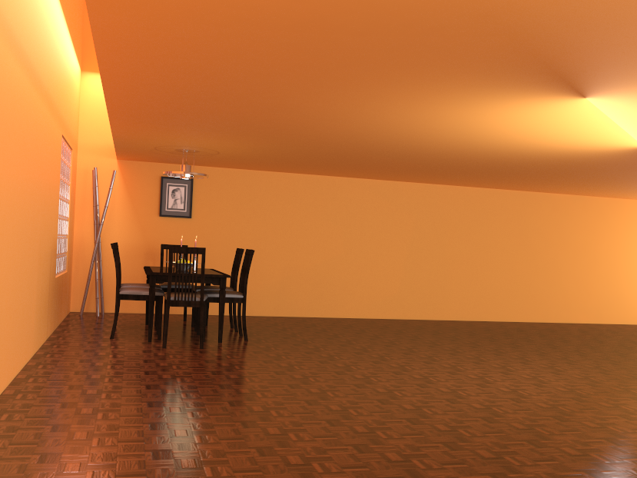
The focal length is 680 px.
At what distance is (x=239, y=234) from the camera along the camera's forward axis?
7969mm

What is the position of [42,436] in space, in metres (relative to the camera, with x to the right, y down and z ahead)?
(-1.15, 0.83, 2.82)

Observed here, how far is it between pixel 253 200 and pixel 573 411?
494 centimetres

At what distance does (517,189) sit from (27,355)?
639cm

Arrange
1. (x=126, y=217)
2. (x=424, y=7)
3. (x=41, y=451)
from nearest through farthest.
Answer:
(x=424, y=7) < (x=41, y=451) < (x=126, y=217)

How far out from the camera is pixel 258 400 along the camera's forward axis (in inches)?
145

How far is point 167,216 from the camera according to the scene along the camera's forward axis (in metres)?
7.73

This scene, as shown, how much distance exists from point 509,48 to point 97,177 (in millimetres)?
5374

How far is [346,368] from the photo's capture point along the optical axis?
15.8ft

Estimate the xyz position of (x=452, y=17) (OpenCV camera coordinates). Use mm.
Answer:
(492, -810, 2519)

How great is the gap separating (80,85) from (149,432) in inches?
216

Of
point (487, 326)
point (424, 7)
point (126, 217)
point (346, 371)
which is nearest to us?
point (424, 7)

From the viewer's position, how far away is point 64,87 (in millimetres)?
5877

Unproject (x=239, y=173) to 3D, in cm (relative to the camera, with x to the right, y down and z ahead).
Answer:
(-92, -77, 796)

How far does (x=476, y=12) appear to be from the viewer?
8.07 ft

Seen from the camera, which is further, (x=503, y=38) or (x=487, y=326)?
(x=487, y=326)

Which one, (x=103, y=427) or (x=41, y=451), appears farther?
(x=103, y=427)

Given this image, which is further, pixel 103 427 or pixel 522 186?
pixel 522 186

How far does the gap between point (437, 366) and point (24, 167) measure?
10.3 ft

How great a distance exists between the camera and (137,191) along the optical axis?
7662mm

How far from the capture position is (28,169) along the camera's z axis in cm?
410

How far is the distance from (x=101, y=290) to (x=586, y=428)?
538cm

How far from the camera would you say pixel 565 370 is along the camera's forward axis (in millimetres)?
5210
